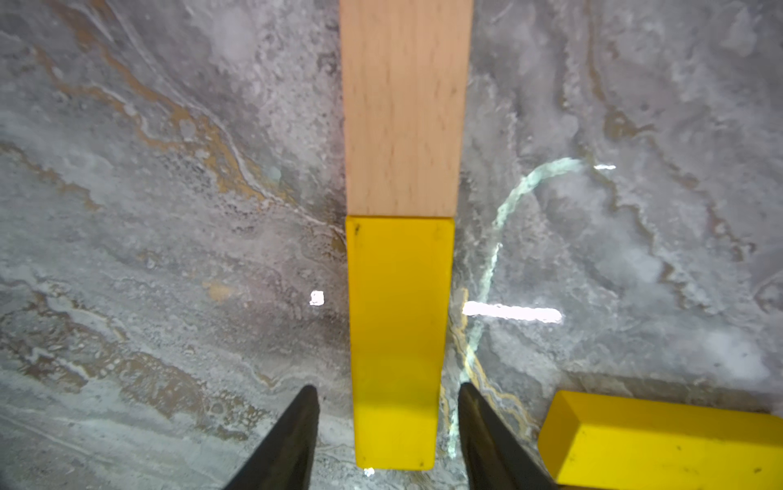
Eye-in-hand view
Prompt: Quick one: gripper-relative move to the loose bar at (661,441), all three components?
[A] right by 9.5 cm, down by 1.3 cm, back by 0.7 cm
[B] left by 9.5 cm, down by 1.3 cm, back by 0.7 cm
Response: A

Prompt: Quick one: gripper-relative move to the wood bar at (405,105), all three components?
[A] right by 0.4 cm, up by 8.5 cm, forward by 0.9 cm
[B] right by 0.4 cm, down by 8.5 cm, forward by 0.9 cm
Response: A

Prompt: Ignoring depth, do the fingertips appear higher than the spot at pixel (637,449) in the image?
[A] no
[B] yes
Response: B

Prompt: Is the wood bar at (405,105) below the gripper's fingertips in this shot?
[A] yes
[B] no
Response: B

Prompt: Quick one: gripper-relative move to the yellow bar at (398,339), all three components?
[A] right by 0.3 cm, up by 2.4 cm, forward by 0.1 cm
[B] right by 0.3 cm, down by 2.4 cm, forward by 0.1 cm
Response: A

